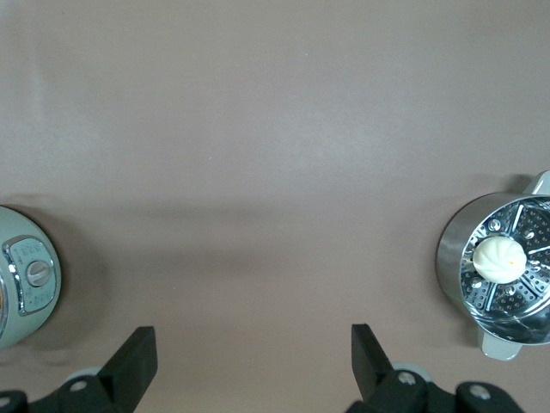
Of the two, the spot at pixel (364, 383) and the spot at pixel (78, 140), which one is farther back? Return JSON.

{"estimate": "spot at pixel (78, 140)"}

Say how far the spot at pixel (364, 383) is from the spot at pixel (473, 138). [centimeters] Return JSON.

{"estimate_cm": 55.6}

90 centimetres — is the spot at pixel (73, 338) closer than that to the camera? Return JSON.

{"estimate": true}

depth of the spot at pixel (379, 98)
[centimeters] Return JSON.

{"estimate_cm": 55.2}

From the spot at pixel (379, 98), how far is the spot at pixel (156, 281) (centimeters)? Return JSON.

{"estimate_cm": 50.0}

